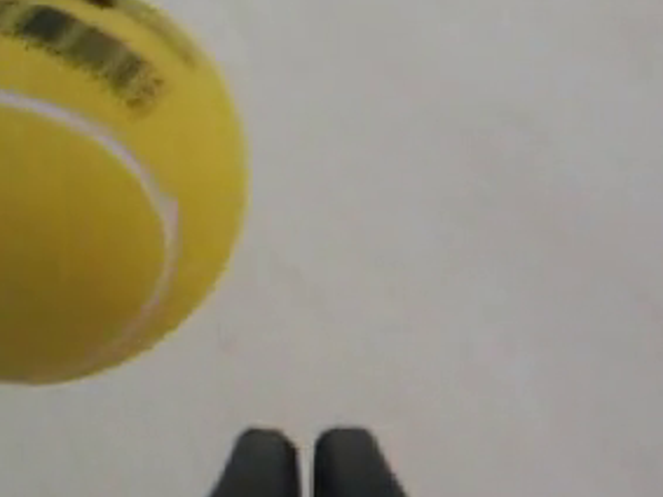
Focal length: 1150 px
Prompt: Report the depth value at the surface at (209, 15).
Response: Around 49.8 centimetres

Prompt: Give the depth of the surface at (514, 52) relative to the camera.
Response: Around 48.5 centimetres

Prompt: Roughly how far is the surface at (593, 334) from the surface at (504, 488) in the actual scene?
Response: Around 6.9 centimetres

